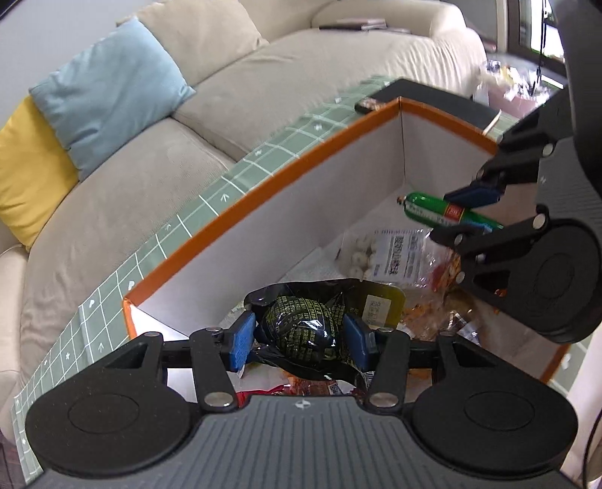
[request] Would you say point (222, 222) sits under 90 mm away from the camera?
[reply] no
[request] Which is nearer to us in this shot, point (388, 56) or point (432, 106)?
[reply] point (432, 106)
[request] what's the real distance point (382, 257) to point (192, 210)
[reply] about 286 mm
[request] Compute the depth of point (382, 257) in camera coordinates.
[reply] about 242 mm
[request] Which is more close to camera, point (284, 158) or point (321, 227)?
[reply] point (321, 227)
[request] Tell me if point (192, 210) is nearer to the camera than 160 mm.
[reply] no
